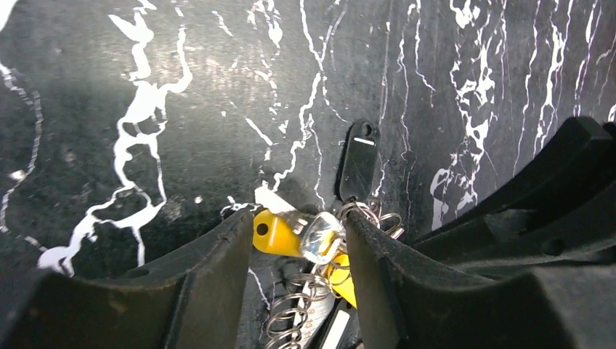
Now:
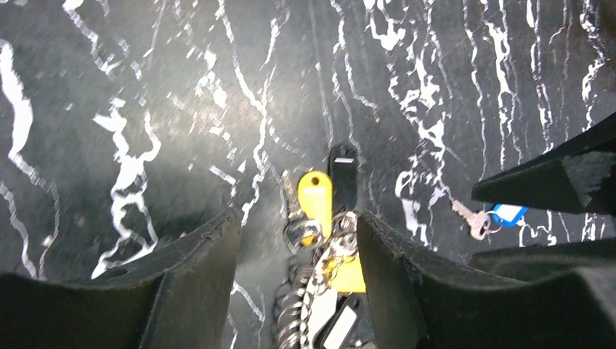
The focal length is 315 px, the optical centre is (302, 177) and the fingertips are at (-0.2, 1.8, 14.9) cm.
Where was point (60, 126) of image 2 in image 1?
[60, 15]
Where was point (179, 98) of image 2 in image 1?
[227, 18]
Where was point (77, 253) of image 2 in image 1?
[58, 198]
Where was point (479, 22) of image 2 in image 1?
[546, 21]
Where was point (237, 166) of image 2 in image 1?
[279, 124]
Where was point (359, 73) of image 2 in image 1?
[427, 46]
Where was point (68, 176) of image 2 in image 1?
[61, 89]
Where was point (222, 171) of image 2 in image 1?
[258, 127]
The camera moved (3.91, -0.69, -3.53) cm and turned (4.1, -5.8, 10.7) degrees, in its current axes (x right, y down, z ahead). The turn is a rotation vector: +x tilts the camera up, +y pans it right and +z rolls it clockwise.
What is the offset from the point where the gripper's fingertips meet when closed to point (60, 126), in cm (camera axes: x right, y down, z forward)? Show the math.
Same point in image 1: (60, 15)
Lens distortion: small
With the camera's turn undone = (60, 15) rotated by (-4.1, 5.8, -10.7) degrees = (92, 92)
Shift in y = 92 - 126 = -34 px
Pixels from centre = 92 - 177 = -85 px
Depth = (focal length · move down - pixels from centre · move ahead) / shift = (315 · (-0.69) - (-85) · (-3.53)) / (-34) = (-217.35 - 300.05) / (-34) = -517.4 / (-34) = 15.2 cm
Right of the camera = (x - centre x) · depth / focal length = (60 - 302) · 15.2 / 315 = -11.7 cm
Down from the camera = (y - centre y) · depth / focal length = (126 - 177) · 15.2 / 315 = -2.5 cm
From the fingertips = (right, down, depth) - fingertips = (-11.7, -2.5, 15.2) - (-0.2, 1.8, 14.9) = (-11.5, -4.3, 0.3) cm
Between the fingers? no
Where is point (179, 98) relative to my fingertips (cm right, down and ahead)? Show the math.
Same point in image 1: (227, 18)
Lens distortion: small
With the camera's turn undone = (227, 18) rotated by (-4.1, 5.8, -10.7) degrees = (237, 61)
Shift in x = 237 - 179 = 58 px
Pixels from centre = 237 - 302 = -65 px
Depth = (focal length · move right - pixels from centre · move ahead) / shift = (315 · 3.91 - (-65) · (-3.53)) / 58 = (1231.65 - 229.45) / 58 = 1002.2 / 58 = 17.3 cm
Right of the camera = (x - centre x) · depth / focal length = (179 - 302) · 17.3 / 315 = -6.8 cm
Down from the camera = (y - centre y) · depth / focal length = (98 - 177) · 17.3 / 315 = -4.3 cm
From the fingertips = (right, down, depth) - fingertips = (-6.8, -4.3, 17.3) - (-0.2, 1.8, 14.9) = (-6.6, -6.1, 2.4) cm
Between the fingers? no
